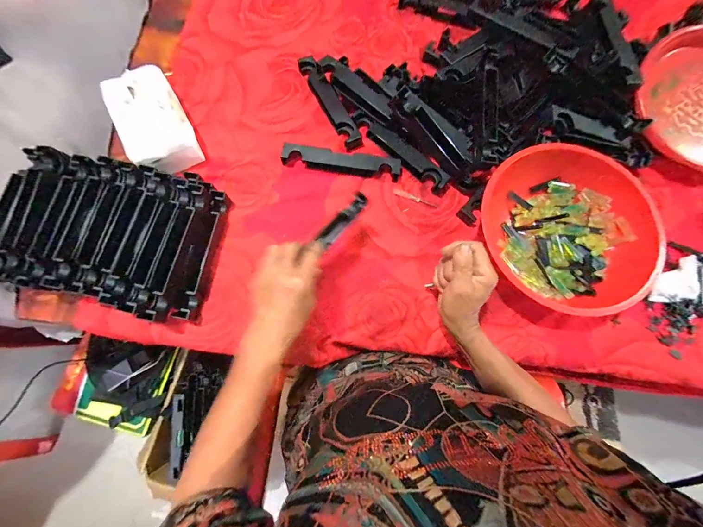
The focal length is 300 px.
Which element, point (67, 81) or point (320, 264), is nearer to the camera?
point (320, 264)

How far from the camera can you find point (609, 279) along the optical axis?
1.419 feet

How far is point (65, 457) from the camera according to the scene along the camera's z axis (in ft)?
3.302

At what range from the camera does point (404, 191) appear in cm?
49.5

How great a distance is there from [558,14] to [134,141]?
83.9 centimetres

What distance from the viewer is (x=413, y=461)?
21.3cm

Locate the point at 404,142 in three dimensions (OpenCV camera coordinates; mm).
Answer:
(86, -199, 490)

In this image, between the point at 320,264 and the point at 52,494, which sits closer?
the point at 320,264

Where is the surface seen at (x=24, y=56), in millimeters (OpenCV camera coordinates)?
(-624, -395, 568)

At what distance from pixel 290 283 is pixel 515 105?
0.449 m

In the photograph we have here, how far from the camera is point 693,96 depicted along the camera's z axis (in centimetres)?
51.3

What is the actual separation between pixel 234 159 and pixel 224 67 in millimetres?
193

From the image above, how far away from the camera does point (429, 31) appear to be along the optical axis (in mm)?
592

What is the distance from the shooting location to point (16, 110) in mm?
527

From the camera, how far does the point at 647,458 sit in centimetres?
90.9

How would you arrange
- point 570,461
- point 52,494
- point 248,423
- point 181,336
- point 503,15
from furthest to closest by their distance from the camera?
1. point 52,494
2. point 503,15
3. point 181,336
4. point 248,423
5. point 570,461

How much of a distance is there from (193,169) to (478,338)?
49.5 centimetres

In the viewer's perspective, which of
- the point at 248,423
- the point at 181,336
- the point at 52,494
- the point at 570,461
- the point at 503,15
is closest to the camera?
the point at 570,461

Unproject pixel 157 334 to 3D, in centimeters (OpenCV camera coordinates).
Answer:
(-27.7, 10.1, 42.4)

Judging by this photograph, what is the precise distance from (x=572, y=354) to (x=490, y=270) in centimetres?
22.9

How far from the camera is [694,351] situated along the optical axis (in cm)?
44.9

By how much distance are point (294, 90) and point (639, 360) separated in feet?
2.357
